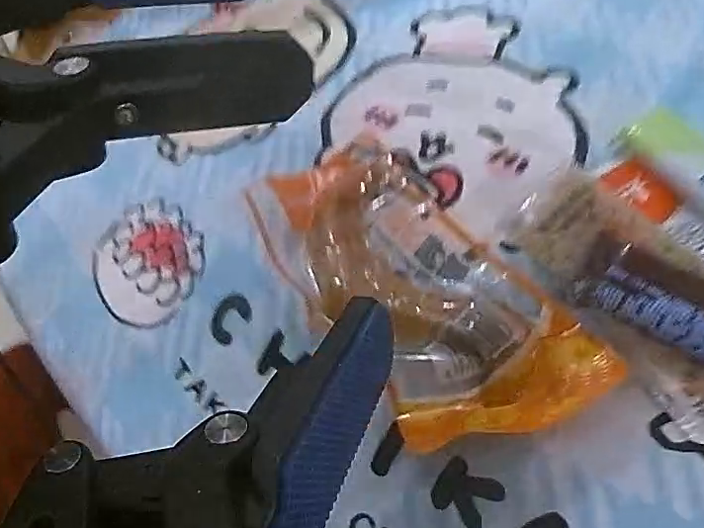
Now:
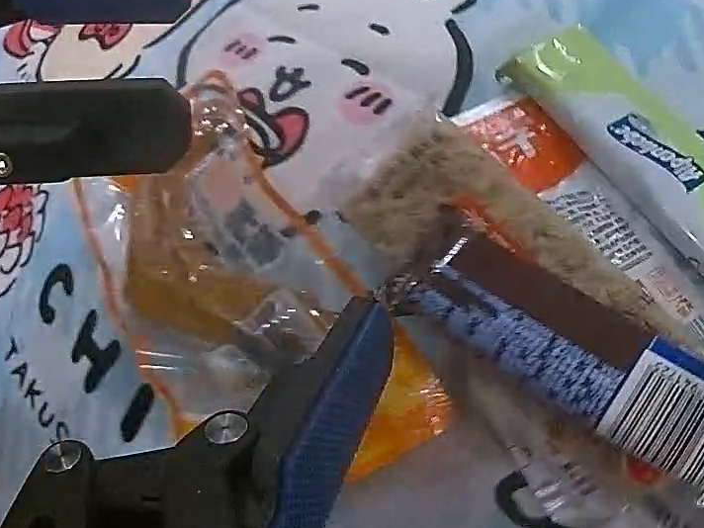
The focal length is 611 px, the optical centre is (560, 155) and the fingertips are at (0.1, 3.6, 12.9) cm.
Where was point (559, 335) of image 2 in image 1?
[699, 308]
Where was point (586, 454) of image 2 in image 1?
out of view
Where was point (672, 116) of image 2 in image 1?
out of view
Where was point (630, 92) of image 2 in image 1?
out of view
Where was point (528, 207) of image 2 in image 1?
[655, 233]
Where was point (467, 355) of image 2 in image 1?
[632, 330]
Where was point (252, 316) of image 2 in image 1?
[459, 319]
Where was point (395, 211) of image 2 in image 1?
[562, 238]
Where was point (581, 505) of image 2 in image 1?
out of view
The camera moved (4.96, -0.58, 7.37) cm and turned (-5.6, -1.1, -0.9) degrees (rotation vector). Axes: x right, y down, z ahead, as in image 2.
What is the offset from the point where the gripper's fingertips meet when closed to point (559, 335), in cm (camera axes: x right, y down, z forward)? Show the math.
In image 1: (699, 308)
Lens distortion: small
Without the rotation = (699, 308) rotated by (5.6, 1.1, 0.9) degrees = (707, 249)
Parallax in x = 707 − 559 = 148 px
Pixels from centre = 707 − 560 = 147 px
Depth = (focal length × move right − pixels from centre × move ahead) ÷ parallax = (611 × 4.96 − 147 × 7.37) ÷ 148 = (3030.56 − 1083.39) ÷ 148 = 1947.17 ÷ 148 = 13.2 cm
Right of the camera = (x − centre x) × depth ÷ focal length = (559 − 560) × 13.2 ÷ 611 = 0.0 cm
Down from the camera = (y − centre y) × depth ÷ focal length = (335 − 155) × 13.2 ÷ 611 = 3.9 cm
Offset = (right, down, depth) − fingertips = (0.0, 3.9, 13.2) − (0.1, 3.6, 12.9) = (-0.1, 0.3, 0.3) cm
Between the fingers? yes
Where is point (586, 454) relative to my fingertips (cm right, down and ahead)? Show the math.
In image 1: out of view, so can't triangulate
Depth by eye ≈ 13.5 cm
Right of the camera ≈ 0.6 cm
Down from the camera ≈ 7.2 cm
Offset = (right, down, depth) − fingertips = (0.6, 7.2, 13.5) − (0.1, 3.6, 12.9) = (0.5, 3.6, 0.6) cm
Between the fingers? no
